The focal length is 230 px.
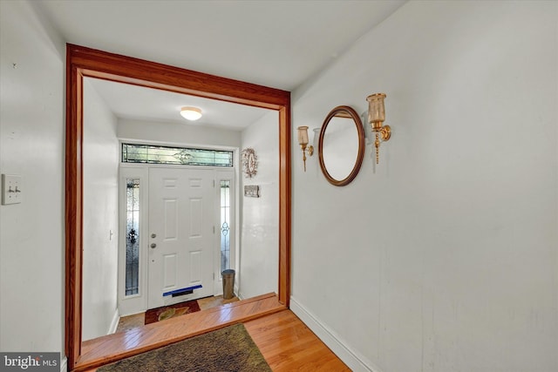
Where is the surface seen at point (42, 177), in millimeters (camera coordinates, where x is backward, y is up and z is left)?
(-1142, 43, 1169)

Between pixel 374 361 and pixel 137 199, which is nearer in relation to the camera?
pixel 374 361

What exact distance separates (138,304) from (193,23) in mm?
3512

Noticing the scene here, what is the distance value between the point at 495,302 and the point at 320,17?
4.85 feet

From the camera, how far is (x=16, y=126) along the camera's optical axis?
3.10ft

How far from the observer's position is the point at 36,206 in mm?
1083

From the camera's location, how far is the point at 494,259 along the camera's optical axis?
825mm

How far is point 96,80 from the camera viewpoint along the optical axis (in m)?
2.01

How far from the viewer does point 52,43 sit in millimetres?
1253

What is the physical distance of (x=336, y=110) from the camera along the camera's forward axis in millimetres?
1545

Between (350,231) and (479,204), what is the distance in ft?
2.30

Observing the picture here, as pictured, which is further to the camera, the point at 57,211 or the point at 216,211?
the point at 216,211

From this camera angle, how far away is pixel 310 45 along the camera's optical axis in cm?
146

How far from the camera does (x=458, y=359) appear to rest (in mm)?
934

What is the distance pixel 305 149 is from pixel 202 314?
1.68 metres

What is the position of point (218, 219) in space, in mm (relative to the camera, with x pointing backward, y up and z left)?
(-3721, -533, 975)

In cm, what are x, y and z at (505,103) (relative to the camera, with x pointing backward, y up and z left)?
(-80, 29, -78)

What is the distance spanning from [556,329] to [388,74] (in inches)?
46.3

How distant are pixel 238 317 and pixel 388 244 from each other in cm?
144

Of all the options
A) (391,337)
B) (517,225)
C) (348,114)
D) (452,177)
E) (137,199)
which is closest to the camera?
(517,225)

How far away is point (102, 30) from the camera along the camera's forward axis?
1316mm

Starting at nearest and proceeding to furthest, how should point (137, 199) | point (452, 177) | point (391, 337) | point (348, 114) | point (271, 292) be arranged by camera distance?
point (452, 177), point (391, 337), point (348, 114), point (271, 292), point (137, 199)

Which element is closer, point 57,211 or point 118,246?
point 57,211
